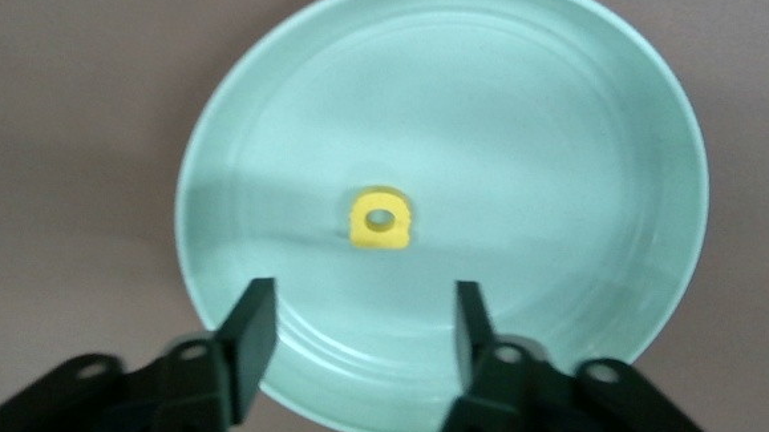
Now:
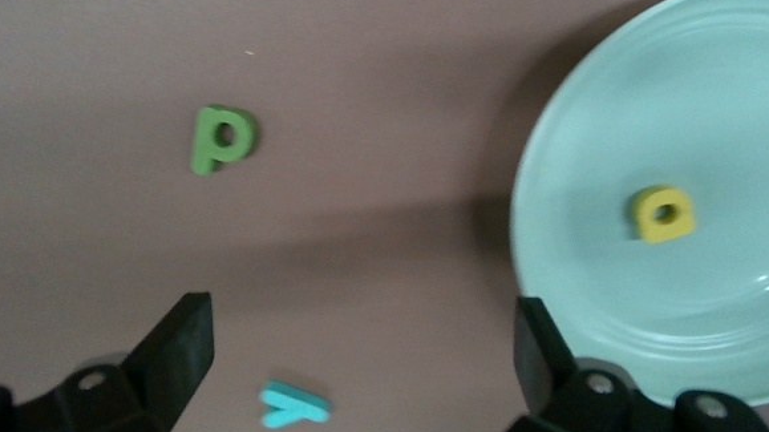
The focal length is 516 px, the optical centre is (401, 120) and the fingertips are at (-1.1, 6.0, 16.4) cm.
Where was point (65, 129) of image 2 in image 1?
out of view
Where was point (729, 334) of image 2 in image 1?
[418, 366]
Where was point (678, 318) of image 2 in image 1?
[374, 335]
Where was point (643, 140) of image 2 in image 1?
[382, 130]
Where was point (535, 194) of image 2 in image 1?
[227, 165]
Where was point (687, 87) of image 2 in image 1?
[446, 86]
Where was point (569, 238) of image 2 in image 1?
[267, 214]
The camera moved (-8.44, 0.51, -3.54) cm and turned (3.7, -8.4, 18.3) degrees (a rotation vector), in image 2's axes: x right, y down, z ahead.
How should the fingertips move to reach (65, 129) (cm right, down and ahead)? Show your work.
Match in image 1: out of view, so can't triangulate
Depth by eye ≈ 23.4 cm
Right of the camera ≈ -15.4 cm
Down from the camera ≈ 0.4 cm
From the fingertips = (right, down, depth) - fingertips = (-15.4, 0.4, 23.4) - (-1.1, 6.0, 16.4) = (-14.3, -5.6, 7.0) cm
Between the fingers? no
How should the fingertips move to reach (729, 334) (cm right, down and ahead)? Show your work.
Match in image 1: (418, 366)
Lens distortion: small
With the camera's turn undone = (418, 366) rotated by (-3.7, 8.4, -18.3) degrees = (583, 384)
Disparity in x = 583 - 729 = -146 px
Pixels from centre = 583 - 401 = 182 px
Depth = (focal length · move right - pixels from centre · move ahead) / disparity = (516 · (-8.44) - 182 · (-3.54)) / (-146) = (-4355.04 - (-644.28)) / (-146) = -3710.76 / (-146) = 25.4 cm
Right of the camera ≈ 16.3 cm
Down from the camera ≈ 10.7 cm
From the fingertips = (right, down, depth) - fingertips = (16.3, 10.7, 25.4) - (-1.1, 6.0, 16.4) = (17.4, 4.7, 9.0) cm
Between the fingers? no
